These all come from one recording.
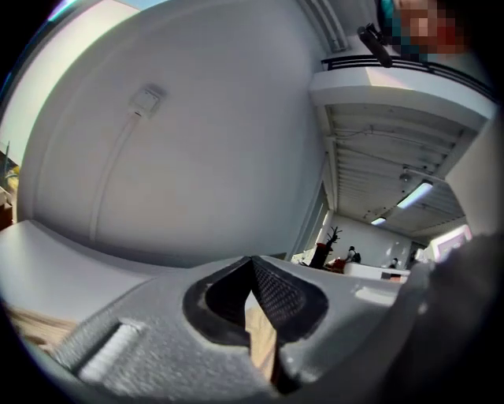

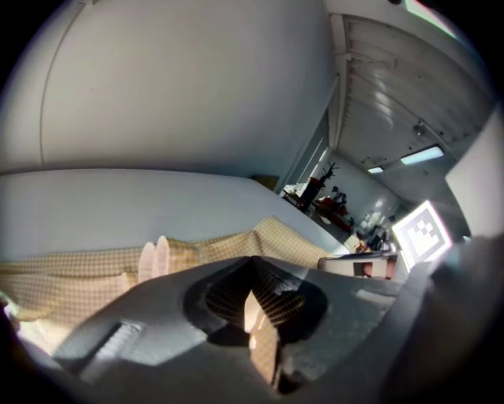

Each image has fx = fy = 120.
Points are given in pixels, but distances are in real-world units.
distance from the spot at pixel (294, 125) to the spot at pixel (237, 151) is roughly 2.2 feet
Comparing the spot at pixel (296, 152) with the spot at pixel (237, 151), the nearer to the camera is the spot at pixel (237, 151).
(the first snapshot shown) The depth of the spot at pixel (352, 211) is 12.8 feet.
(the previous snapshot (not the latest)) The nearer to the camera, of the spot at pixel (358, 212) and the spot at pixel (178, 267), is the spot at pixel (178, 267).
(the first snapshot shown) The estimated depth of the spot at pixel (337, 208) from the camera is 14.3 feet.
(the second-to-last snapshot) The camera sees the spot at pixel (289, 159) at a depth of 3.0 feet.
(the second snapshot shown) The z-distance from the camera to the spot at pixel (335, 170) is 13.5 feet.
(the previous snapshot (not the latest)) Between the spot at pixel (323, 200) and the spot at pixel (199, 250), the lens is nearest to the spot at pixel (199, 250).
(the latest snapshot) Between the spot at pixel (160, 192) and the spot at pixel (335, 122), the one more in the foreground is the spot at pixel (160, 192).
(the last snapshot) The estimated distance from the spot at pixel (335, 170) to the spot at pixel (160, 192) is 17.8 feet.
